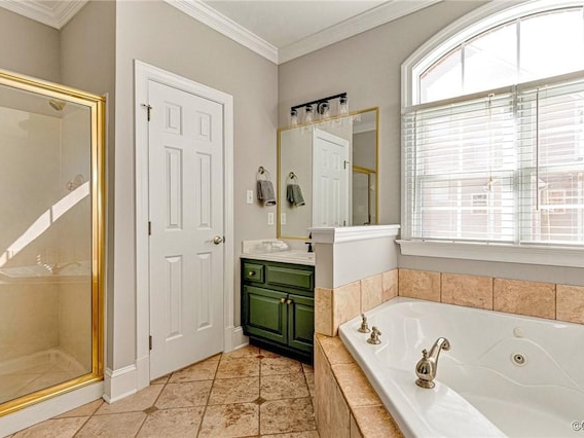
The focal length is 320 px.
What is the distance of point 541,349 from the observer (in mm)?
1643

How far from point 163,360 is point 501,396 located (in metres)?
2.09

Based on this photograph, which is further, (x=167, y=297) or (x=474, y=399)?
(x=167, y=297)

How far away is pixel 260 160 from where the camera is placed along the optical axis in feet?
9.86

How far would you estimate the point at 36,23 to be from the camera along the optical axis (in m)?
2.67

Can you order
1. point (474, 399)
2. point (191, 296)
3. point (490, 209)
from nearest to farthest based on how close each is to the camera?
point (474, 399) < point (490, 209) < point (191, 296)

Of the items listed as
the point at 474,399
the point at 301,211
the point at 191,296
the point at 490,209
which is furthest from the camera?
the point at 301,211

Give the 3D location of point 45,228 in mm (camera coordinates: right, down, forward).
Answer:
(-1557, 62, 2095)

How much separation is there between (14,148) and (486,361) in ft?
10.4

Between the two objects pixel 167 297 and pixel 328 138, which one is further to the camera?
pixel 328 138

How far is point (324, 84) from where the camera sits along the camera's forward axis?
282 centimetres

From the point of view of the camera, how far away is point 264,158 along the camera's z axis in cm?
305

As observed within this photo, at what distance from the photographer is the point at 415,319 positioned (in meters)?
1.98

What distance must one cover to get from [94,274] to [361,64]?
2.48 metres

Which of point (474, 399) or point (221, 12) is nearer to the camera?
point (474, 399)

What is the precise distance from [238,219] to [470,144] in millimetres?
1877

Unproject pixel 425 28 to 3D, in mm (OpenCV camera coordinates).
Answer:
(956, -1365, 2237)

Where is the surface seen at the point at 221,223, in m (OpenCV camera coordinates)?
(-0.58, 0.04, 2.65)

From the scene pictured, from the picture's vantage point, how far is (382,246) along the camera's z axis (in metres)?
2.18

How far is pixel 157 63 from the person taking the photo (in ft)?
7.35

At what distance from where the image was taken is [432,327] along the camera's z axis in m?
1.96

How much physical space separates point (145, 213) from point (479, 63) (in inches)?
97.6

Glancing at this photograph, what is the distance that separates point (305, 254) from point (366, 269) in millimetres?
847
